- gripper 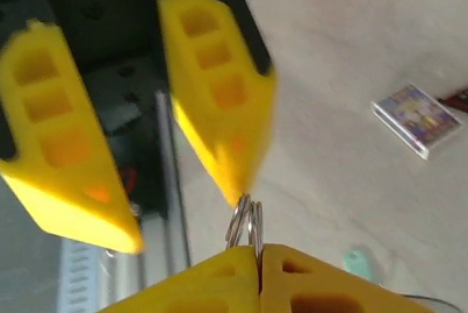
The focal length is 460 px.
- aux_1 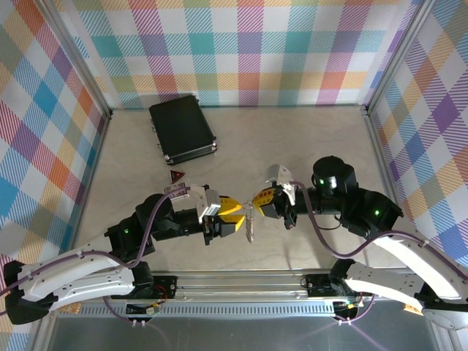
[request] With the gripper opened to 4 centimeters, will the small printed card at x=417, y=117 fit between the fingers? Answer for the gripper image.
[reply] no
